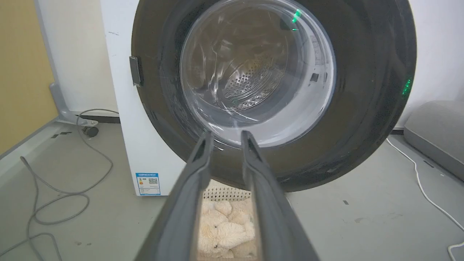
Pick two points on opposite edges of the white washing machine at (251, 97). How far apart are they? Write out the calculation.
True size ≈ 56.8 cm
Edge pixels: (116, 97), (407, 97)
Apparent size = 407 - 116 = 291 px
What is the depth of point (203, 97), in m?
0.490
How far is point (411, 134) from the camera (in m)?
1.164
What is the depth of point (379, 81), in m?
0.270
